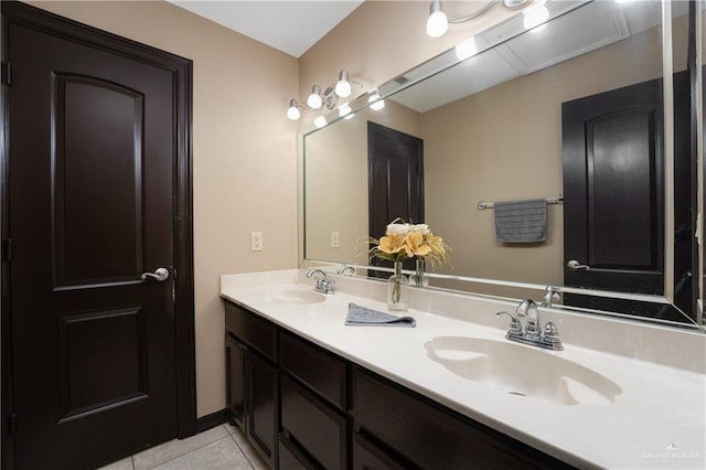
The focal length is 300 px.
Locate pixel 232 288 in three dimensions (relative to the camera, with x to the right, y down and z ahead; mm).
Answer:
(-740, 328, 1838)

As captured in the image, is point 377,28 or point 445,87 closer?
point 445,87

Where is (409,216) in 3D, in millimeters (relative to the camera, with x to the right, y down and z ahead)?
(269, -86, 1419)

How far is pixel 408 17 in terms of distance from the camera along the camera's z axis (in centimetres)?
140

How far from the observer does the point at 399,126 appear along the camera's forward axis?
1.49m

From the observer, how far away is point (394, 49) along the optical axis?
149cm

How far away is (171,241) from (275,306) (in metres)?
0.72

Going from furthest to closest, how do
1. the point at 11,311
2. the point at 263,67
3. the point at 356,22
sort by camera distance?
1. the point at 263,67
2. the point at 356,22
3. the point at 11,311

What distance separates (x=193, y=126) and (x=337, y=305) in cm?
129

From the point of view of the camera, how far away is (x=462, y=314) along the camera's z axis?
1178mm

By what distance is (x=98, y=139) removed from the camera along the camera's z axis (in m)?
1.46

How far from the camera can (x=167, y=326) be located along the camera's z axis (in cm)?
165

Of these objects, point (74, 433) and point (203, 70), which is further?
point (203, 70)

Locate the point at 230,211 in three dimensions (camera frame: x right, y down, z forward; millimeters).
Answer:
(-754, -145, 1840)

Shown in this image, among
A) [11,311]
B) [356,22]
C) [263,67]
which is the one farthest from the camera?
[263,67]

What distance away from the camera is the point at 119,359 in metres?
1.53

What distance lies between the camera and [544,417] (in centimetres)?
56

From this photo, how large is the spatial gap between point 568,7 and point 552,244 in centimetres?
76

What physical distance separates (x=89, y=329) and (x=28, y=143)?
88 cm

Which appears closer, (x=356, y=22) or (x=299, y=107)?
(x=356, y=22)

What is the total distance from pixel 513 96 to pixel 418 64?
478 mm

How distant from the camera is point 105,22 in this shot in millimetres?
1478

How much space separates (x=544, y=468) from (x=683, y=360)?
0.55 meters
